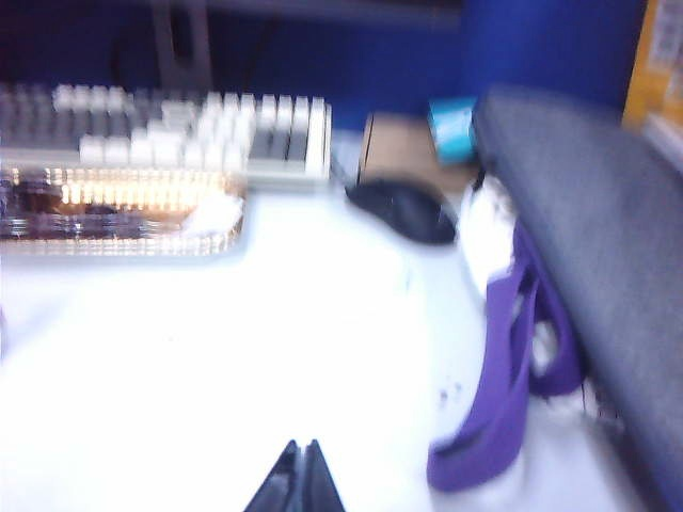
(1) Along the viewing direction, how far away is the mouse seen at column 404, row 208 (cm)? Answer in a sentence.
Solution: From where the picture was taken, the mouse seen at column 404, row 208 is about 43.9 centimetres away.
(2) how far away is the spot at pixel column 361, row 480 from the camera in this shot
(in cm) Answer in a sentence.
Solution: Relative to the camera, the spot at pixel column 361, row 480 sits at a depth of 24.0 centimetres.
(3) depth check: the spot at pixel column 179, row 486 beyond the spot at pixel column 438, row 68?
Solution: Nope.
